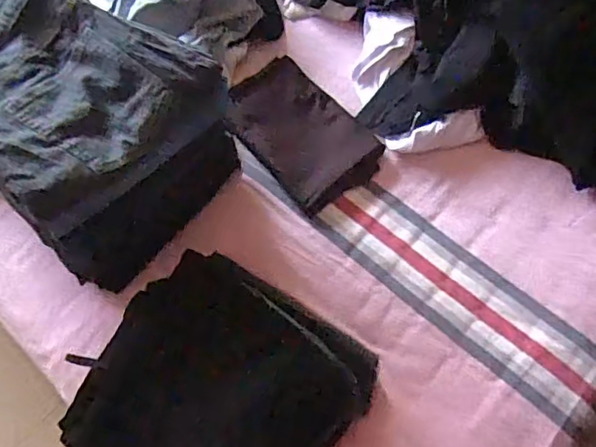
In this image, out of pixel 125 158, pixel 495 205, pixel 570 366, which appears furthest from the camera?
pixel 495 205

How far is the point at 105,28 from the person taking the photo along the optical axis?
0.720 meters

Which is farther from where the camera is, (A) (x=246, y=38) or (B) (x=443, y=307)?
(A) (x=246, y=38)

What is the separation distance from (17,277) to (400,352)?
61.9cm

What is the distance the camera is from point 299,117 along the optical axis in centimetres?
96.2

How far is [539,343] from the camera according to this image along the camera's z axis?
0.789 m

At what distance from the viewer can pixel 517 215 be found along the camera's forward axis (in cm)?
86.7

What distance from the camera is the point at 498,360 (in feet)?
2.586

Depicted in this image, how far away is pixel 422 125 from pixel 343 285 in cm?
28.4

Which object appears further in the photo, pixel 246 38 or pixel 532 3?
pixel 246 38

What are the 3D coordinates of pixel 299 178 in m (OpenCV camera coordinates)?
(0.003, -0.075, 0.920)

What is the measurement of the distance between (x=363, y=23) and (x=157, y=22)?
369 millimetres

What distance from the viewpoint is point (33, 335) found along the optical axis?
35.53 inches

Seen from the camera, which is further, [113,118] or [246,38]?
[246,38]

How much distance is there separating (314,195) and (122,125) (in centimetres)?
33.0

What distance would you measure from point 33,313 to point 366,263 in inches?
20.80

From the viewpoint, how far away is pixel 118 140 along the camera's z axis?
27.06 inches

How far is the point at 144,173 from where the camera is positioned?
711 millimetres

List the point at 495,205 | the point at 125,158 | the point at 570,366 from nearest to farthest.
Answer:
the point at 125,158, the point at 570,366, the point at 495,205

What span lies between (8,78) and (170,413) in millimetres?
460

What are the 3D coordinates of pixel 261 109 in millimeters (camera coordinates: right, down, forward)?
(-62, -196, 958)

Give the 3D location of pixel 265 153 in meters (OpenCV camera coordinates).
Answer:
(-0.054, -0.118, 0.934)

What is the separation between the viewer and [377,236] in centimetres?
87.7
